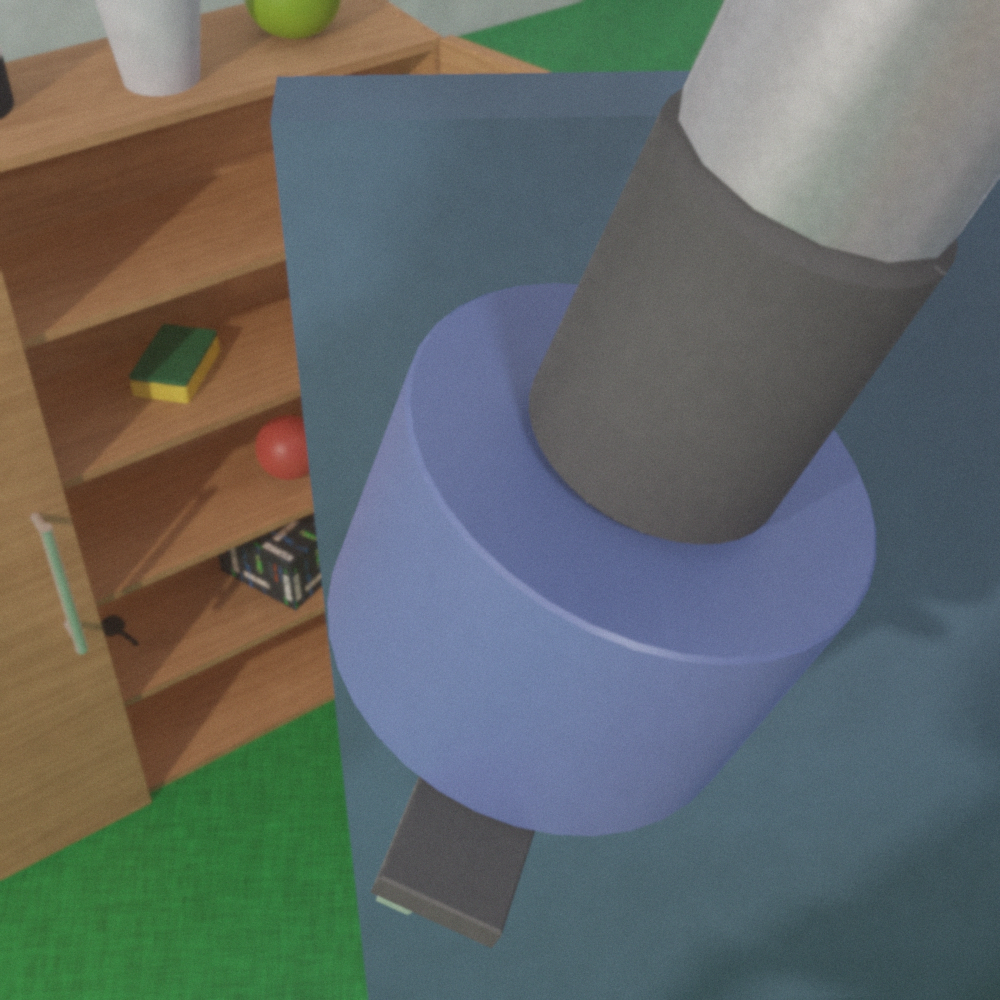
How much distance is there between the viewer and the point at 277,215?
121.9 cm

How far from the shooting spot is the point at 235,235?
1.19m

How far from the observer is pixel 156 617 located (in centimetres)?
147.4

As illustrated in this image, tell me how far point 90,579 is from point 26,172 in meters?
0.39

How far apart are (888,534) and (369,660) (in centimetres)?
18.3

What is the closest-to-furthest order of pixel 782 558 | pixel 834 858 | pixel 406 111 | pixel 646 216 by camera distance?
pixel 646 216
pixel 782 558
pixel 406 111
pixel 834 858

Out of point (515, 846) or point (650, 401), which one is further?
point (515, 846)

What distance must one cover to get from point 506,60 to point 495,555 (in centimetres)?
99.6

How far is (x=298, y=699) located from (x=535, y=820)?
140.0cm

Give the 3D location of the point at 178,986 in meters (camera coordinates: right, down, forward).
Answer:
(-0.321, 0.486, 1.331)

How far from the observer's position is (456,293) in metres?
0.29

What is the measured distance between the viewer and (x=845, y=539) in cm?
21.6

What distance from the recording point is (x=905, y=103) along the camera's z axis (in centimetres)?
14.7

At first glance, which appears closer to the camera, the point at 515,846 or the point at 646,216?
the point at 646,216

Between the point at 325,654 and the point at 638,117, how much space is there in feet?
4.65

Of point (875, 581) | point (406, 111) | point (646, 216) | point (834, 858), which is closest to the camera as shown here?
point (646, 216)

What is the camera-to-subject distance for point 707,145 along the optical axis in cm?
16.4

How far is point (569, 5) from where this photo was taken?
3105 mm

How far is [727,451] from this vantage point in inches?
7.27

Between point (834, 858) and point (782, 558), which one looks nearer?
point (782, 558)

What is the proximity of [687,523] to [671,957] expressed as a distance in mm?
353

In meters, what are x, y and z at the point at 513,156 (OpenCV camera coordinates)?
(0.003, -0.070, 0.272)

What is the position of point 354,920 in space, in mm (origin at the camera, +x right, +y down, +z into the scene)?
(-151, 437, 1387)
